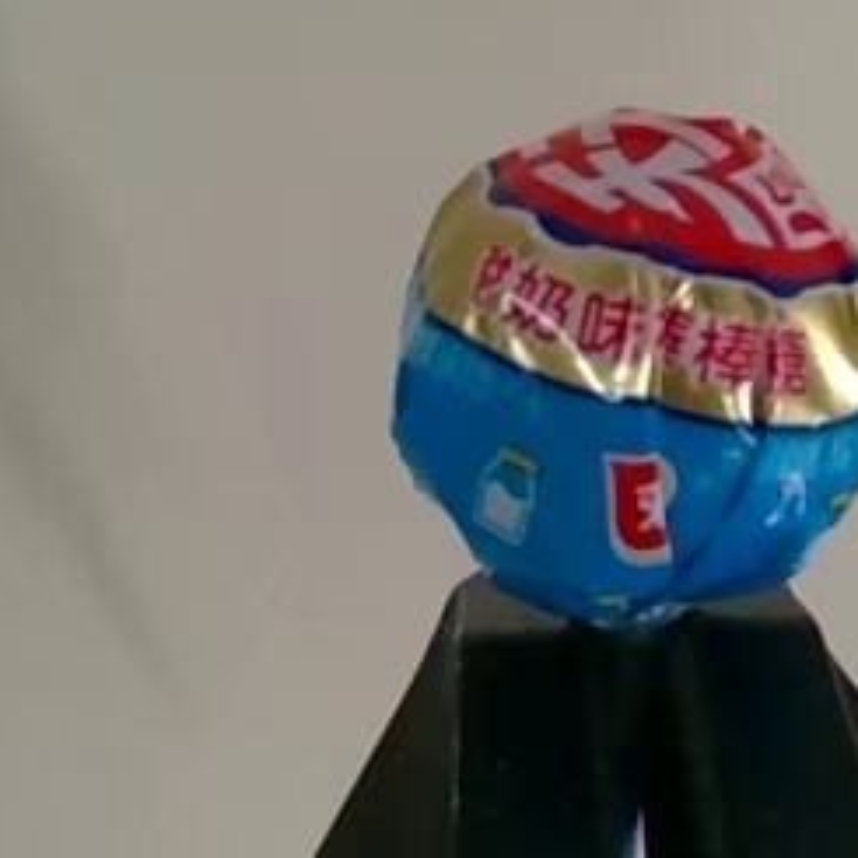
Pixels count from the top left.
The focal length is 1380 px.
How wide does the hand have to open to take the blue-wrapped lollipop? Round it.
~3 centimeters
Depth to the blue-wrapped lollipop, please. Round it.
~7 centimeters
